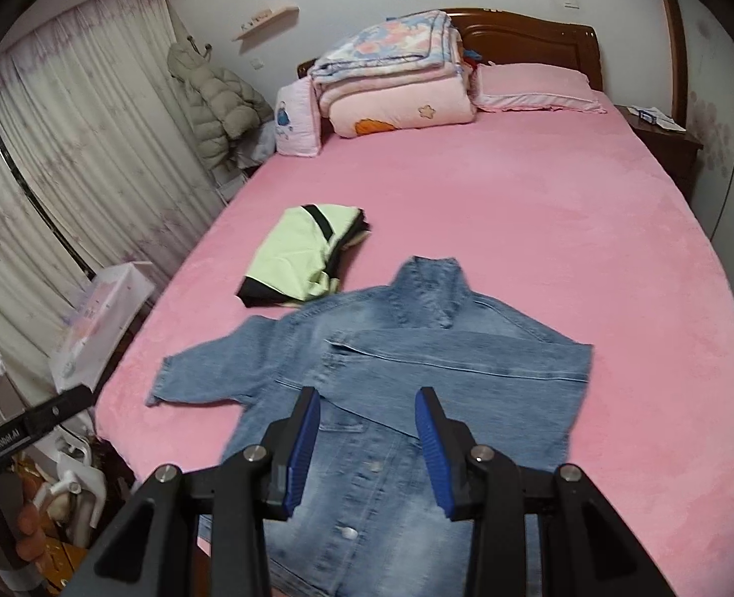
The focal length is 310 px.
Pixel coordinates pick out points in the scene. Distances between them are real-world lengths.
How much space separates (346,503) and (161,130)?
234.1 centimetres

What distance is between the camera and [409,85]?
1042mm

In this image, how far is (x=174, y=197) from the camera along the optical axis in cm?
174.5

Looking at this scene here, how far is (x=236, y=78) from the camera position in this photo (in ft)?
5.10

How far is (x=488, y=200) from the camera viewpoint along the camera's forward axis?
727 mm

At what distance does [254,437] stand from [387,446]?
0.24 metres

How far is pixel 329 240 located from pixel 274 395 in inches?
14.47

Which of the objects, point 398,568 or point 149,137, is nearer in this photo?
point 398,568

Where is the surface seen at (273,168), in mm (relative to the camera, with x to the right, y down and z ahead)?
(-471, -661, 1405)

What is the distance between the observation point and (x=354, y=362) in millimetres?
532

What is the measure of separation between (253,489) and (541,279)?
0.59 meters

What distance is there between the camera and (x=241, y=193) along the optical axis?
1337 mm

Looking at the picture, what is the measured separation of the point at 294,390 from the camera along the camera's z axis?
0.53 meters

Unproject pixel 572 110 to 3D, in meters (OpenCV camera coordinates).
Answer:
(0.939, -0.880, 0.968)

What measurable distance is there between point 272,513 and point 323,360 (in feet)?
1.63

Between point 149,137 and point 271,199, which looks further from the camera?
point 149,137

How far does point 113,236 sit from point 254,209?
3.828 feet

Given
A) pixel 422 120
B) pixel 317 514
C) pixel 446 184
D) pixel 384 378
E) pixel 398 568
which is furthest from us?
pixel 422 120

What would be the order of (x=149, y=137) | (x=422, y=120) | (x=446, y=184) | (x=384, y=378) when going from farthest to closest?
(x=149, y=137) → (x=422, y=120) → (x=446, y=184) → (x=384, y=378)

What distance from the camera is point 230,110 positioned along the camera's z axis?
4.931 ft

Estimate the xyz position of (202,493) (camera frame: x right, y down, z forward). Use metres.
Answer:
(-0.047, 0.055, 0.065)

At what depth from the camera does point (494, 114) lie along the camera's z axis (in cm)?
111.1

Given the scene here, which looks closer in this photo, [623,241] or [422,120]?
[623,241]
